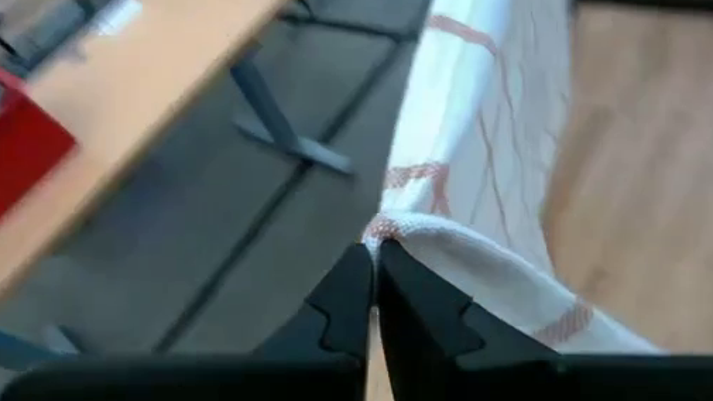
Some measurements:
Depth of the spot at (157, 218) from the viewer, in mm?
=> 2219 mm
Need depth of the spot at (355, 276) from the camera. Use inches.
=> 3.4 in
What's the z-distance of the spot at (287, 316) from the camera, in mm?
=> 1694 mm
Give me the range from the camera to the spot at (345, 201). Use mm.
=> 1905 mm
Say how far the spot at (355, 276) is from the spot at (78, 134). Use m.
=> 1.443 m
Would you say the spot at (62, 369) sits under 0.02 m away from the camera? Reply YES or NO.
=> NO
